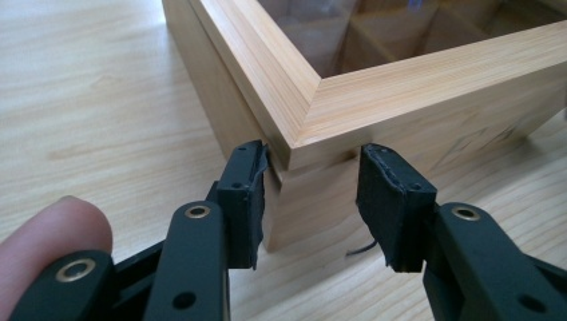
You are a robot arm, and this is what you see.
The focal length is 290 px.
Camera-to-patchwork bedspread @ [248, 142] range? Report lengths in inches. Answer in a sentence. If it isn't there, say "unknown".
unknown
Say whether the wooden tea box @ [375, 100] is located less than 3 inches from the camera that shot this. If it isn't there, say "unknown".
nope
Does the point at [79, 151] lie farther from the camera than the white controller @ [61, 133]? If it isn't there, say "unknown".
unknown
